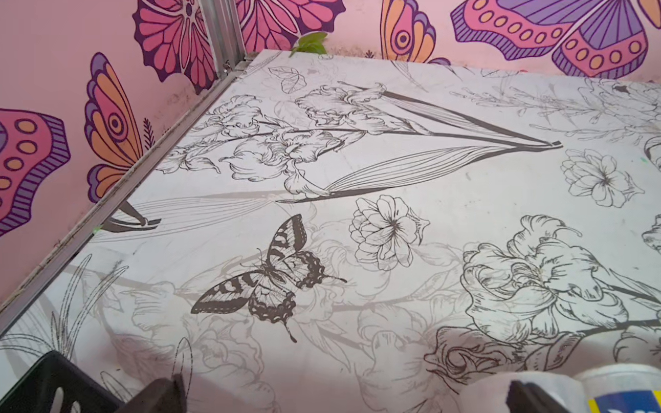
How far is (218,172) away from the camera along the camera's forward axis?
29.3cm

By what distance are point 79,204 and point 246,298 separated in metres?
0.226

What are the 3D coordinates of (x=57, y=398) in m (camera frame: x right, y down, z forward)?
(-0.119, 0.079, 0.156)

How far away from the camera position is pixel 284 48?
494 millimetres

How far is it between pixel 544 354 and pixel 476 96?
256mm

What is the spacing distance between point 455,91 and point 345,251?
0.754ft

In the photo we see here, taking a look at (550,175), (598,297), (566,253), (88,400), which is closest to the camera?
(88,400)

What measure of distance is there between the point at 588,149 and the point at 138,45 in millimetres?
445

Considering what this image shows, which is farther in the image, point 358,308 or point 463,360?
point 358,308

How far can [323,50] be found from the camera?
470 mm

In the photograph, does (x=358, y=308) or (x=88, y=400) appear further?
(x=358, y=308)

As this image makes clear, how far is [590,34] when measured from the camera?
372 mm

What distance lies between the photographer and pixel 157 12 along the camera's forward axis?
39.0cm

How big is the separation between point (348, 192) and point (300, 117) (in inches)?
4.50

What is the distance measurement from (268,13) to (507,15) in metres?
0.300

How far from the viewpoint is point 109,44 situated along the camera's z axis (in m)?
0.338

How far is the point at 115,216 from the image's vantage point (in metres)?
0.266

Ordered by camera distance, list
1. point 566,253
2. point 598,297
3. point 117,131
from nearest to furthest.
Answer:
point 598,297 < point 566,253 < point 117,131

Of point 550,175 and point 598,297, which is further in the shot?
point 550,175

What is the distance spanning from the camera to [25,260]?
292 millimetres

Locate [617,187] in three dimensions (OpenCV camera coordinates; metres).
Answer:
(0.220, -0.014, 0.253)

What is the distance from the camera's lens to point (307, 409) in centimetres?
16.7

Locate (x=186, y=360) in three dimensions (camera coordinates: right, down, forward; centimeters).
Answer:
(-7.6, 7.7, 18.8)
